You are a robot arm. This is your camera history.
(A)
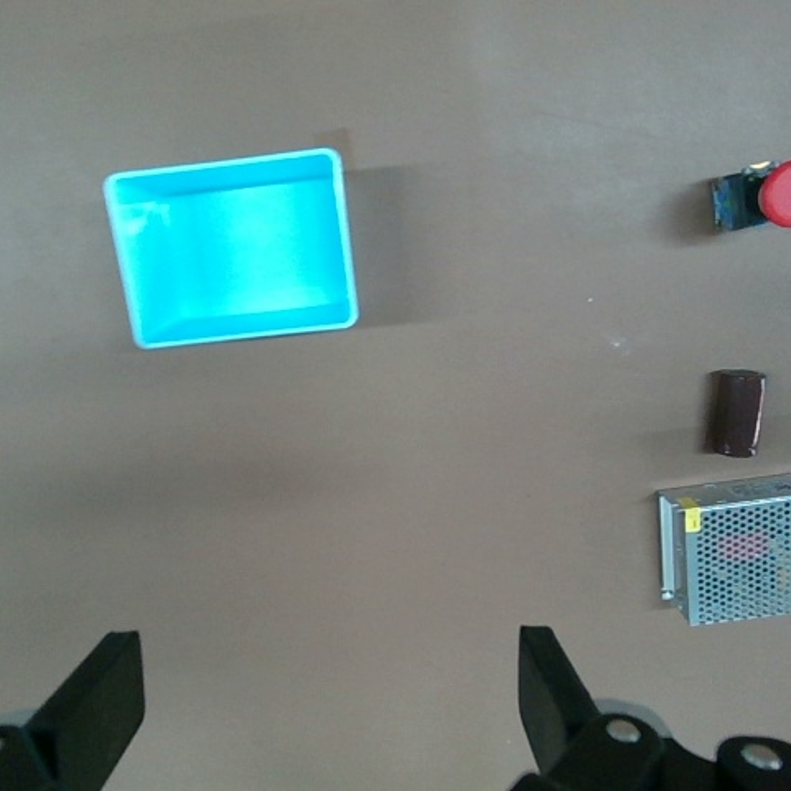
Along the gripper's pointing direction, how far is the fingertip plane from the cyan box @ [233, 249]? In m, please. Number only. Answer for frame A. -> 0.314
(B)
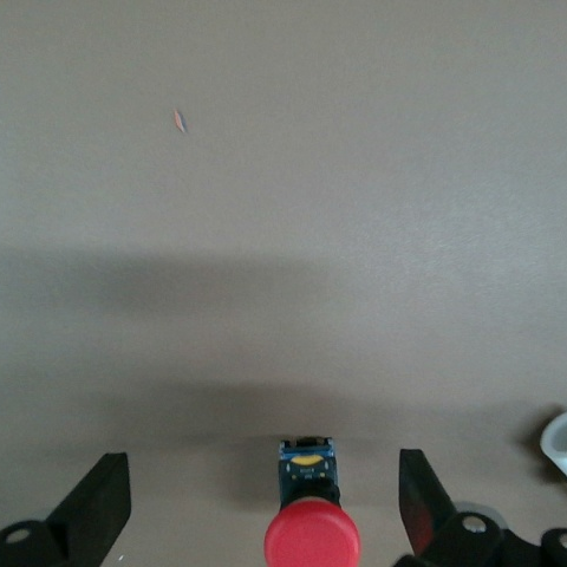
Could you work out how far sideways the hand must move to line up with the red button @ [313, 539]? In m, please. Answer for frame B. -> right 0.018
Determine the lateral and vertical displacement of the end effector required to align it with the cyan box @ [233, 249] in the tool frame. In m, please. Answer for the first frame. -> left 0.093, up 0.147
